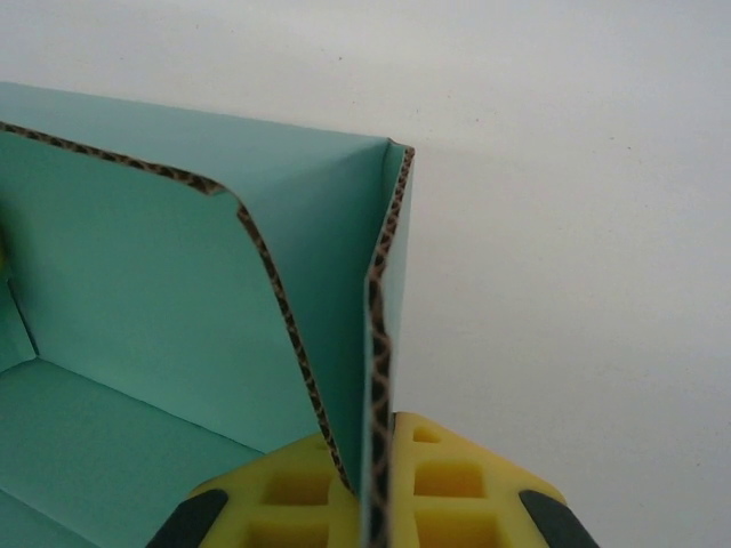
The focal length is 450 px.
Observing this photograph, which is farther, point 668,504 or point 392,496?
point 668,504

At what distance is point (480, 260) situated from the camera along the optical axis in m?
0.188

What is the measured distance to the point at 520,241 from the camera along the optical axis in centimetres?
19.2

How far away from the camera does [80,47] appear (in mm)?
226

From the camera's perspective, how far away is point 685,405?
0.168 metres

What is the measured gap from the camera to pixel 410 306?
179mm

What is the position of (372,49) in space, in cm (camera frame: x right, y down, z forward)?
(0.3, -11.7, 23.2)

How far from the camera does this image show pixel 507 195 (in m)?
0.200

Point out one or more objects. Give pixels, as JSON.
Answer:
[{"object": "paper box", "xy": [137, 285]}]

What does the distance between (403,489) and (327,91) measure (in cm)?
19.8

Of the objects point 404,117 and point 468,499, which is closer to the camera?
point 468,499

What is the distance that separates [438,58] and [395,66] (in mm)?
23

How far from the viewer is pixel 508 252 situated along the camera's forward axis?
0.622ft

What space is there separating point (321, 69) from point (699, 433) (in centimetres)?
22.8

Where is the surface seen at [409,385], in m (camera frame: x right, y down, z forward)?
(0.015, 0.042, 0.167)

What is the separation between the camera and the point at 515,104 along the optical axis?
0.725ft

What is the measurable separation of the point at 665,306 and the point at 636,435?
5.5 centimetres

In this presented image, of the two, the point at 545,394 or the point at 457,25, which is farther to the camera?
the point at 457,25
